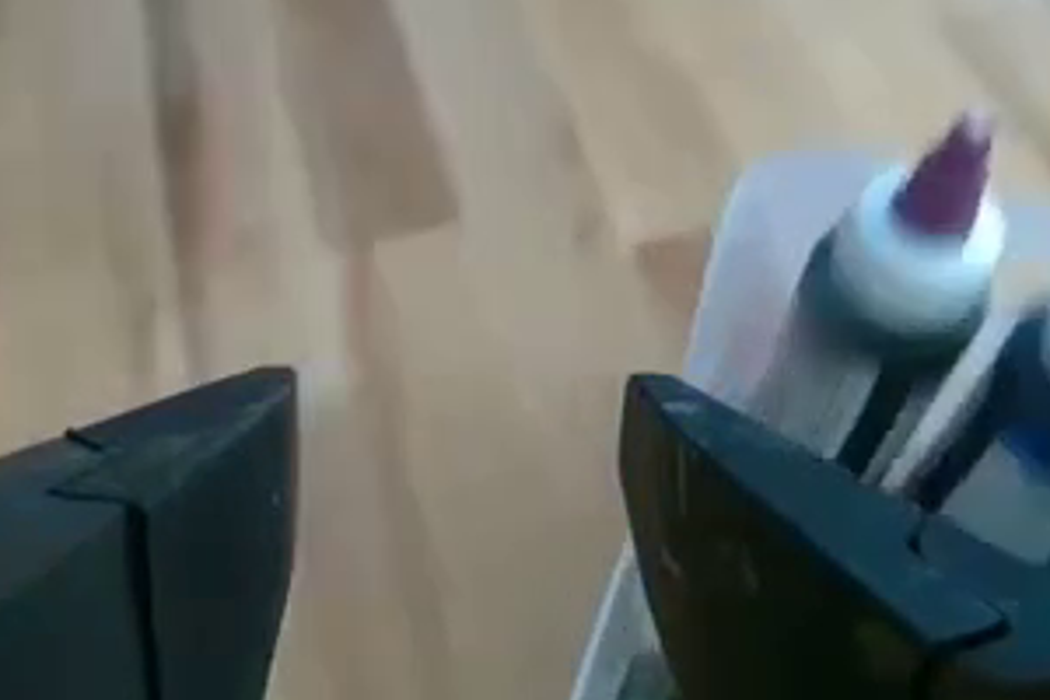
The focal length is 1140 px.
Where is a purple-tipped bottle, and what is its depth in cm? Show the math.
Position in the image: (894, 288)
Opposite edges: (825, 238), (976, 333)
Span in the image = √((976 - 825)² + (333 - 238)²) = 178 px
True span ≈ 3.2 cm
Depth = focal length × true span / span in the image = 1140 × 3.2 / 178 = 20.5 cm
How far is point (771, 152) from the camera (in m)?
0.35
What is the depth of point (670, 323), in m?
0.31
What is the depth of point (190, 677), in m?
0.07
